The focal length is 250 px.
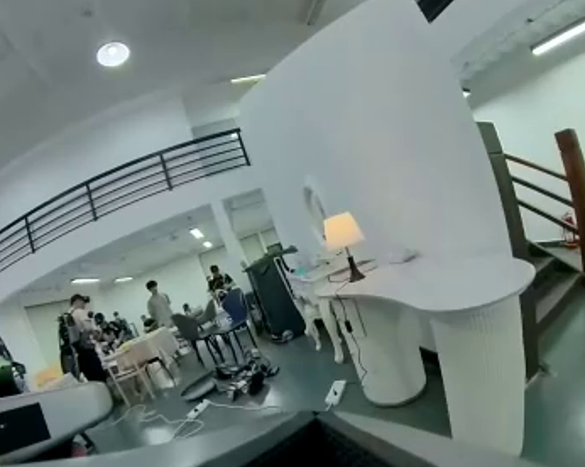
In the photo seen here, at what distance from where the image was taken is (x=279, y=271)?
3044mm

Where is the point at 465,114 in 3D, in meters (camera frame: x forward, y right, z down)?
(0.885, 0.669, -0.507)

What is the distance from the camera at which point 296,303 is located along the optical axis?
2932 millimetres

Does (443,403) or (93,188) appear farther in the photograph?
(93,188)

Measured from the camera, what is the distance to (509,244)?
857 mm

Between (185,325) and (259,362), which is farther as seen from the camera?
(185,325)

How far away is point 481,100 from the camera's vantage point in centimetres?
287.9

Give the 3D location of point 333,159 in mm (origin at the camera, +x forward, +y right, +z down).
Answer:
(1967, 310, -569)

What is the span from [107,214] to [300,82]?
13.810 ft

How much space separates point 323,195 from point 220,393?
208.5cm

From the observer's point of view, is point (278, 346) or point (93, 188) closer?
point (278, 346)

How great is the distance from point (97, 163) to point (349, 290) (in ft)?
18.067

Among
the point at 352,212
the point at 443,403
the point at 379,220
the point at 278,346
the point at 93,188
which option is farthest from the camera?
the point at 93,188

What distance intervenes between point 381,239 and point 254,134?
2.897m

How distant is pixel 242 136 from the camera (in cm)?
470.2

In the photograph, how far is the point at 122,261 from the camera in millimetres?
5580

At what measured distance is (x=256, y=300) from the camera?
12.202ft

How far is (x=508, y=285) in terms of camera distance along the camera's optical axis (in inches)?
20.45

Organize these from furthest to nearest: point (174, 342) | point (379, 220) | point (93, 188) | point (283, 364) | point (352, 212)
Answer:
point (93, 188) > point (174, 342) > point (283, 364) > point (352, 212) > point (379, 220)

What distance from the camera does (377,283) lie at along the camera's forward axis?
107.8 cm

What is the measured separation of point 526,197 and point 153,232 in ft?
19.721

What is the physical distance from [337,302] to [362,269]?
0.995ft

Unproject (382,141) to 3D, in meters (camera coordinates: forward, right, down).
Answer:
(1.397, 0.496, -0.532)
